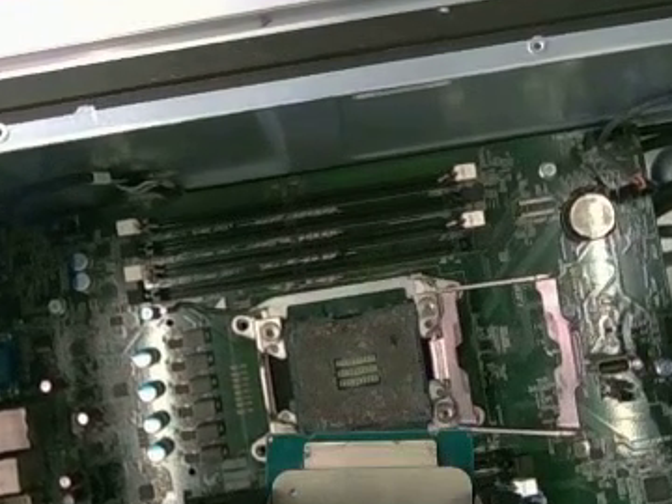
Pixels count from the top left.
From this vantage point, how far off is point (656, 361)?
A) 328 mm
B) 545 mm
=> A)
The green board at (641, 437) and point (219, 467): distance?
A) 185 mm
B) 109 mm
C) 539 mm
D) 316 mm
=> A)
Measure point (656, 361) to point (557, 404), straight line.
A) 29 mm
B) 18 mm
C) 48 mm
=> C)
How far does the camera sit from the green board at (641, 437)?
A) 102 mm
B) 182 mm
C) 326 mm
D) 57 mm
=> C)
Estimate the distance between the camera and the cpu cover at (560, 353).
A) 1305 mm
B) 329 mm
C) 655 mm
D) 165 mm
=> B)
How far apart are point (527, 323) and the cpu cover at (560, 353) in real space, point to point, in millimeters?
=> 20 mm
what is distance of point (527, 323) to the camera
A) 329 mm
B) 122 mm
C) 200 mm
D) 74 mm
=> A)
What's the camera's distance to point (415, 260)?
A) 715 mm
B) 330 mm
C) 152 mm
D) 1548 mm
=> B)
